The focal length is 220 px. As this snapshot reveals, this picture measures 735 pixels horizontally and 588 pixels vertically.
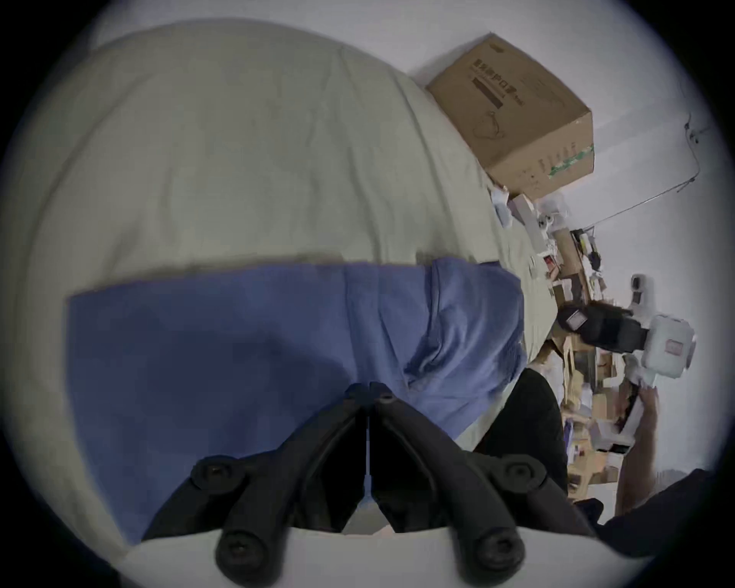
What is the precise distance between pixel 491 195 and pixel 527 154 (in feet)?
0.980

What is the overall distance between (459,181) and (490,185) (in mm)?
320

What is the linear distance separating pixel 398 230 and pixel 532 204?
1094mm

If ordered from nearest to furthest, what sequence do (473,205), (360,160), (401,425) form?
(401,425), (360,160), (473,205)

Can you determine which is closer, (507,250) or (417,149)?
(417,149)

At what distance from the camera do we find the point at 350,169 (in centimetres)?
19.2

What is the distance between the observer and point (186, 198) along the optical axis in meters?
0.099

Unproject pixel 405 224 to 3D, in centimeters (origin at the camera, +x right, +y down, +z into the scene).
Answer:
(3.9, -7.3, 21.5)

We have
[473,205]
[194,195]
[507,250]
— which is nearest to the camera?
[194,195]

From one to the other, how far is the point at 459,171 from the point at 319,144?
1.168ft

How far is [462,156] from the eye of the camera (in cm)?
47.8

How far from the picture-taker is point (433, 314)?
18.1cm

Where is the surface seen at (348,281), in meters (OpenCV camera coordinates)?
(-0.013, -0.009, 0.154)

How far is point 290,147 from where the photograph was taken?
15.8 cm

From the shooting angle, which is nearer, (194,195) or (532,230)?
(194,195)

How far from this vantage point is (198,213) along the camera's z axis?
10.3cm

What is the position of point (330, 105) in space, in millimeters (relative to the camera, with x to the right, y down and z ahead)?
(-49, -251, 213)

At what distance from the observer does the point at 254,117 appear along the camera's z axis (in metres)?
0.143

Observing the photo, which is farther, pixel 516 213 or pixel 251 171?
pixel 516 213

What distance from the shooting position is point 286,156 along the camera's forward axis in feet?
0.502

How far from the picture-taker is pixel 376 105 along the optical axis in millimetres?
288

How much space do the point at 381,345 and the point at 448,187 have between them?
30.4cm

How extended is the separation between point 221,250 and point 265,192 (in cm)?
5.6
